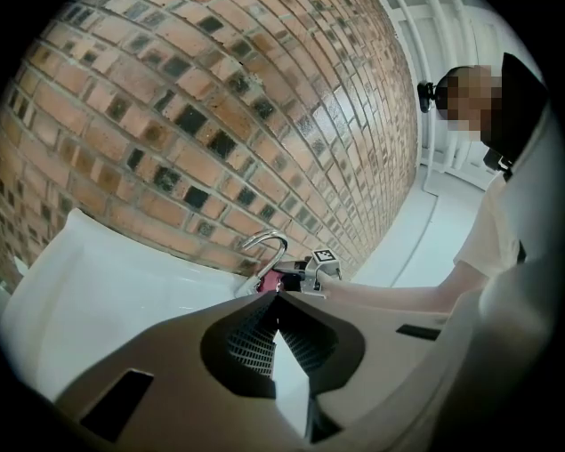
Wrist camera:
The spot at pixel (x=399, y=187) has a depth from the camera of 94 cm.
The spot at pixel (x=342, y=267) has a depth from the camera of 99 cm.
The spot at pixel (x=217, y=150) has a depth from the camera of 24 cm.
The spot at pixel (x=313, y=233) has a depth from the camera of 54 cm.
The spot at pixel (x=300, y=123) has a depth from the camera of 29 cm.
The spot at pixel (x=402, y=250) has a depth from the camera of 118 cm.
